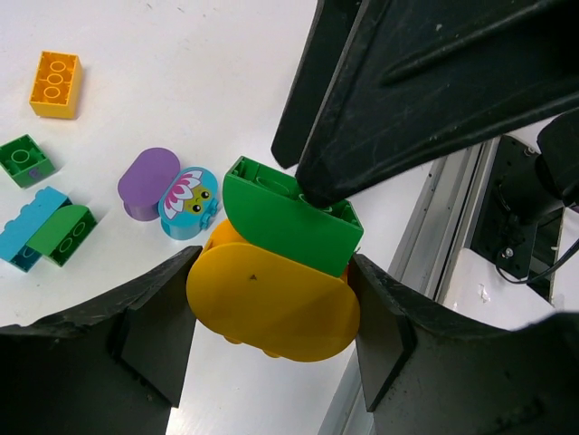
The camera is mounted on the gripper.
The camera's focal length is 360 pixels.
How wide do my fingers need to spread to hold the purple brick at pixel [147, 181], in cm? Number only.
3.7

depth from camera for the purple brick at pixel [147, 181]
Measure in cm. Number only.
30.6

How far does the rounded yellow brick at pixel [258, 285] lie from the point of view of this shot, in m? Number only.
0.118

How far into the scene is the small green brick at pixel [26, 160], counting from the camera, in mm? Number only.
299

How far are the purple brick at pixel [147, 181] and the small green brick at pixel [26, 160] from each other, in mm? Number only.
102

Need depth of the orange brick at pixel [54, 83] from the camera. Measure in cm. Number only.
33.3

